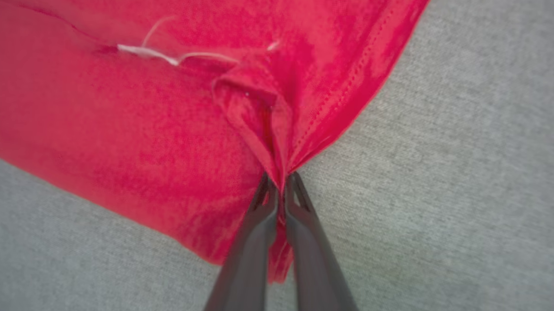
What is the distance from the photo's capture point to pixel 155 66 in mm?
97

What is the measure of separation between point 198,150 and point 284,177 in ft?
0.129

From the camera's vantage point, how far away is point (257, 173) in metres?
0.098

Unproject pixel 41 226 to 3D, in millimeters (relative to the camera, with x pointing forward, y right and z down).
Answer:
(115, -126, 38)

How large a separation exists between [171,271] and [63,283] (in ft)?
0.232

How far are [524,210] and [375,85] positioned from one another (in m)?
0.081

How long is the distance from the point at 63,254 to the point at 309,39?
16.2cm

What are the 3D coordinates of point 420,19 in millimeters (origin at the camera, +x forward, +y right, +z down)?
(90, 56, -54)

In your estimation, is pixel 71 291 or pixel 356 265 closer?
pixel 356 265

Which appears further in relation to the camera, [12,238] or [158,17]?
[12,238]

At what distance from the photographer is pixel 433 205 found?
0.312 ft

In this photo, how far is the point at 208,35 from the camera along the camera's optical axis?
9.4cm

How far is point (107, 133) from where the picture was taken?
101mm

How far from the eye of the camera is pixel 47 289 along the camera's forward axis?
12.4 centimetres

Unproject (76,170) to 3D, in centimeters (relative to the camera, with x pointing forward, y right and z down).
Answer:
(10.4, -9.5, 0.7)

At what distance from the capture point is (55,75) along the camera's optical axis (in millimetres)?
100

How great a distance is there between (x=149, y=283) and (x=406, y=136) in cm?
13.7

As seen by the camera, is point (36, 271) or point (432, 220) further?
point (36, 271)

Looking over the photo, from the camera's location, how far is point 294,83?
0.092 metres

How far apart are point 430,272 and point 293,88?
0.096m

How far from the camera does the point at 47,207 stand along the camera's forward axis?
11.3 centimetres
